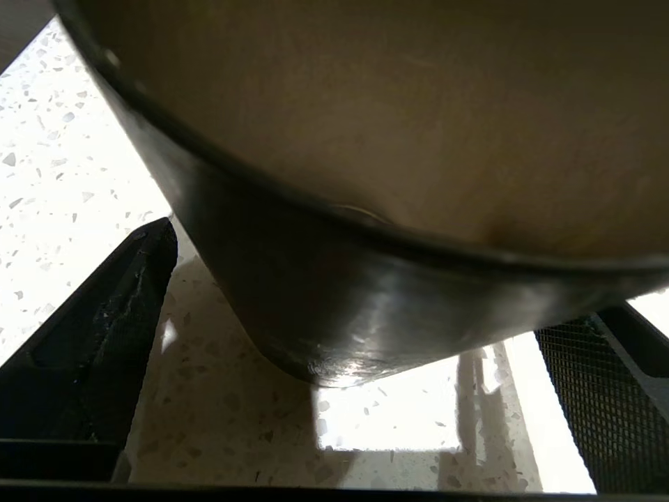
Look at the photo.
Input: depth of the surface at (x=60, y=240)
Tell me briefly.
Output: About 5.5 inches from the camera.
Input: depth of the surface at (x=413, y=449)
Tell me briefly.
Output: About 5.0 inches from the camera.
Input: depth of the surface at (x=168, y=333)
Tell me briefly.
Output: About 5.2 inches from the camera.
